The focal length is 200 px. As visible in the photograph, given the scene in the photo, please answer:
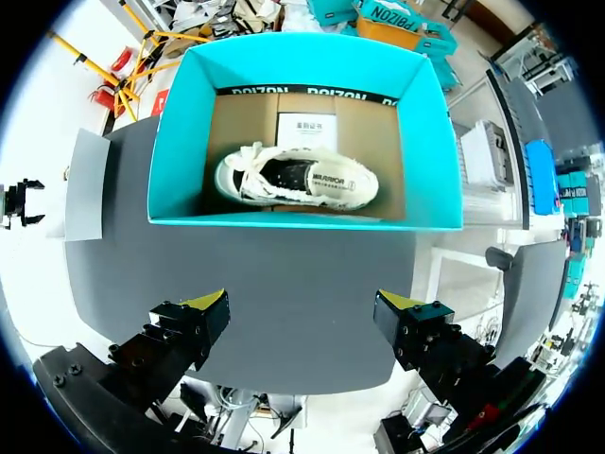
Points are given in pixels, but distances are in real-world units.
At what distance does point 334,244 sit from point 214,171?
261 millimetres

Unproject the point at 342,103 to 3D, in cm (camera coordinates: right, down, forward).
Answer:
(7.8, -24.3, 34.3)

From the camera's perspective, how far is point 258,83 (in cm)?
30.9

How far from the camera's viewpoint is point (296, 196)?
24.1 centimetres

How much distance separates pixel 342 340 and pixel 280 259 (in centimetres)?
21.2

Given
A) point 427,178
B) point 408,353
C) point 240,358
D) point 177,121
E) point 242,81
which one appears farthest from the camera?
point 240,358

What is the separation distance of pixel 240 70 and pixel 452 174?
38.4 cm

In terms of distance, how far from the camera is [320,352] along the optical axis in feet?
1.164

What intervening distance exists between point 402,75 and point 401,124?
0.357 ft

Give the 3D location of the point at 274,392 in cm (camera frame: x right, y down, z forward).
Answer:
(-7.1, 40.7, 35.5)

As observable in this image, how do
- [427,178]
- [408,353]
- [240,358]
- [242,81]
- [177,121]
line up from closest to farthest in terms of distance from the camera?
[408,353] → [177,121] → [427,178] → [242,81] → [240,358]

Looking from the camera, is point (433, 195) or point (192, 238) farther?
point (192, 238)

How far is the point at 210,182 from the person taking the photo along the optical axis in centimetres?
34.2

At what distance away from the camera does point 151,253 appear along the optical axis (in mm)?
346

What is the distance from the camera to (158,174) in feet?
0.671

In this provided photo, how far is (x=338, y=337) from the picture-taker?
1.163 feet

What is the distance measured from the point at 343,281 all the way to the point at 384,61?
1.310 ft

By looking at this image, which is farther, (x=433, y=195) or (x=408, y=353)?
(x=433, y=195)

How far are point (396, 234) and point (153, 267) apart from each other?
1.696 ft

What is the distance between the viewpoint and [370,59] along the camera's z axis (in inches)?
9.04

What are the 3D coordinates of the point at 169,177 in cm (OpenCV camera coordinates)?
(-19.0, -6.7, 23.1)

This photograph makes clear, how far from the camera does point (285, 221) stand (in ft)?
0.676

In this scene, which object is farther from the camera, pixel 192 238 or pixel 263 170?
pixel 192 238
